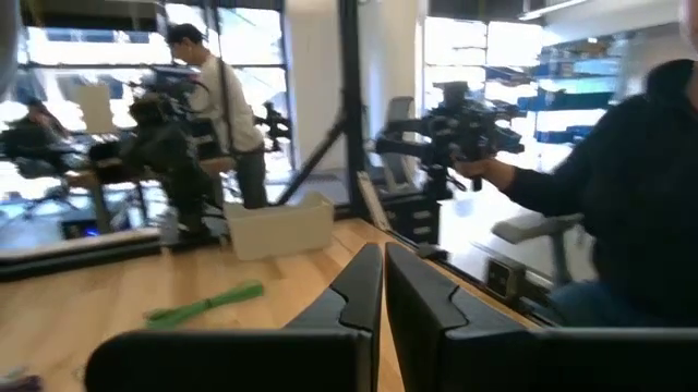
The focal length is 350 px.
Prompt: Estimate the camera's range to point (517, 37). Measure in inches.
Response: It's 153.7 inches away.

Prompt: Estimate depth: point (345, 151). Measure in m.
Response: 0.803 meters from the camera.

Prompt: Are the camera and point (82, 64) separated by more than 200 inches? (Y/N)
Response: N

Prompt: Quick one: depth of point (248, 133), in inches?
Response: The depth is 79.5 inches.

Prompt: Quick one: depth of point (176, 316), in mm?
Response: Maybe 458 millimeters.

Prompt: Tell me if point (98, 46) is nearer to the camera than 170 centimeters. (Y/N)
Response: N

